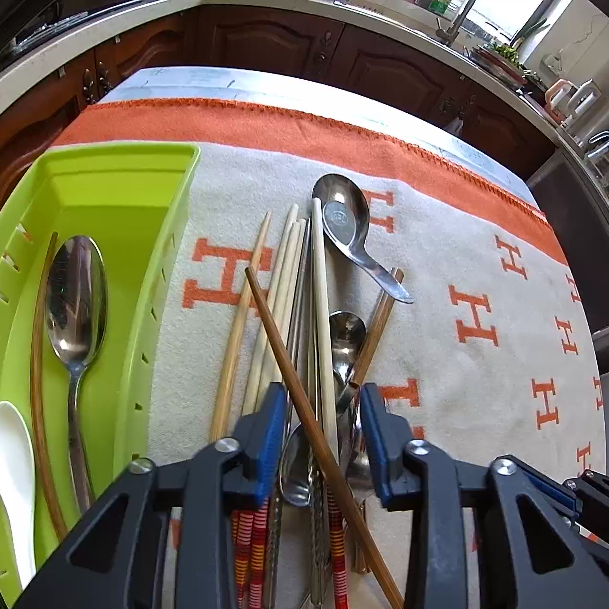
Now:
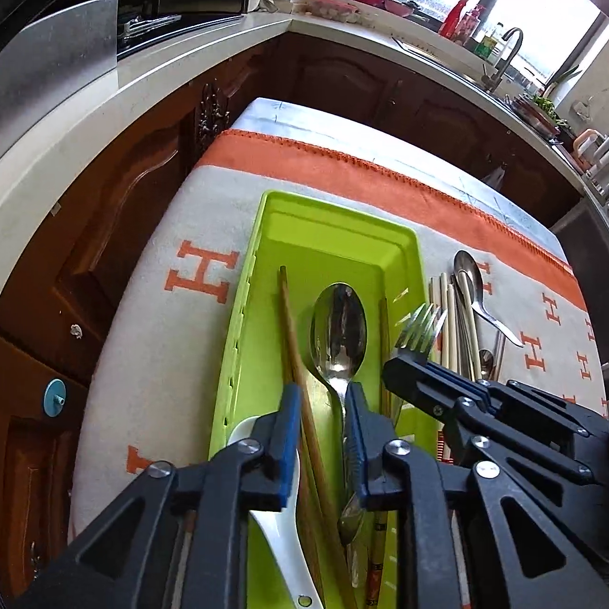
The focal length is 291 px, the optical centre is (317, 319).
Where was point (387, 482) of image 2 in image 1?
on the gripper
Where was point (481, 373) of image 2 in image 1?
[338, 353]
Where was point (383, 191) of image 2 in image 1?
[235, 125]
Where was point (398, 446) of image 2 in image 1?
on the gripper
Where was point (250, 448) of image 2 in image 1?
on the gripper
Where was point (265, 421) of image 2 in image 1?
on the gripper
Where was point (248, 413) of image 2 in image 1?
[10, 396]
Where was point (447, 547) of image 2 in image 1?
on the gripper
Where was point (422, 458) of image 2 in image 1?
on the gripper
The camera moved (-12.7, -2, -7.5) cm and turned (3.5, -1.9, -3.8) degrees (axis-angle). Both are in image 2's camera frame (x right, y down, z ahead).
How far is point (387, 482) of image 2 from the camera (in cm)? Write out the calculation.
Match in image 1: it moves with the camera, so can't triangulate
Depth by eye ~ 6.8 cm
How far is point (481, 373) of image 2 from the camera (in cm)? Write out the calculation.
Match in image 1: (338, 353)
Lens distortion: too large to triangulate
Depth by eye ~ 21.9 cm
